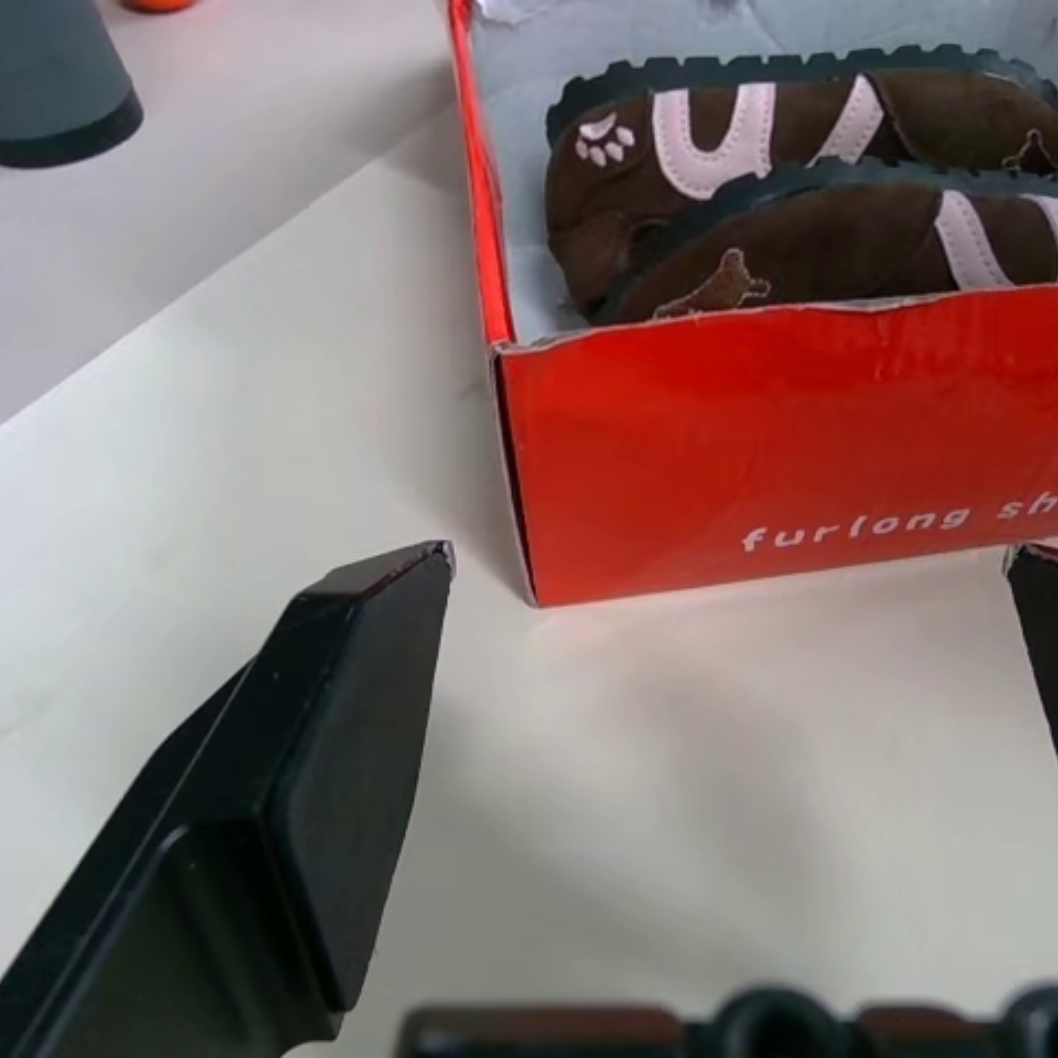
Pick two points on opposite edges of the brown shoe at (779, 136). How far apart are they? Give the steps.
Real size: about 13.2 cm
Edge pixels: (547, 205), (1025, 64)
Size in pixels = sqrt((1025 - 547)^2 + (205 - 64)^2) = 498 px
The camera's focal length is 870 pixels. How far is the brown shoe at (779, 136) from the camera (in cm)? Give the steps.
Distance = focal length * real size / size in pixels = 870 * 13.2 / 498 = 23.1 cm
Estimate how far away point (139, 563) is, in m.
0.192
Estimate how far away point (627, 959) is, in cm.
13.9
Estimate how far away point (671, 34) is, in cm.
26.1
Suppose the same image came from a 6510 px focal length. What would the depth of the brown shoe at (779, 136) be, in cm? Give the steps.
Distance = focal length * real size / size in pixels = 6510 * 13.2 / 498 = 172.6 cm
